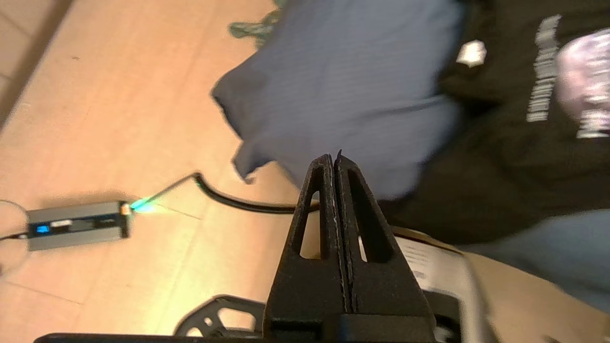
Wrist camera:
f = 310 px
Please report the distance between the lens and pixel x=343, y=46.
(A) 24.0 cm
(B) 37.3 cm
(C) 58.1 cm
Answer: B
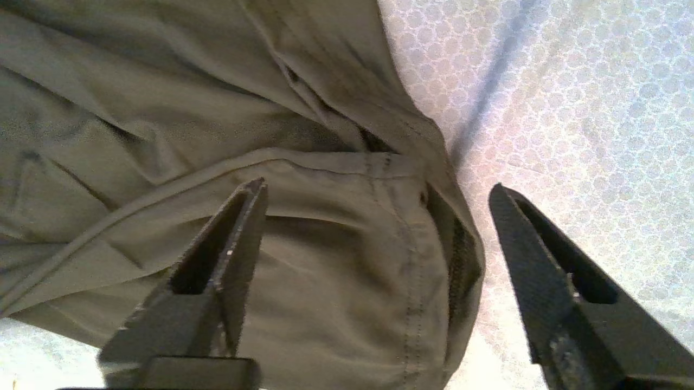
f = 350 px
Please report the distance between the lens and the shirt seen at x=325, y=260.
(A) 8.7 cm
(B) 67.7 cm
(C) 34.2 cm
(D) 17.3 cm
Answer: D
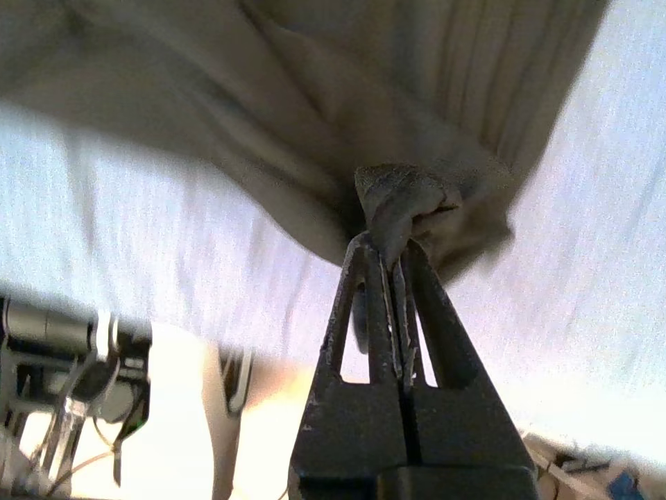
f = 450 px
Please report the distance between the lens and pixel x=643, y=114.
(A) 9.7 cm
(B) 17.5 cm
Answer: B
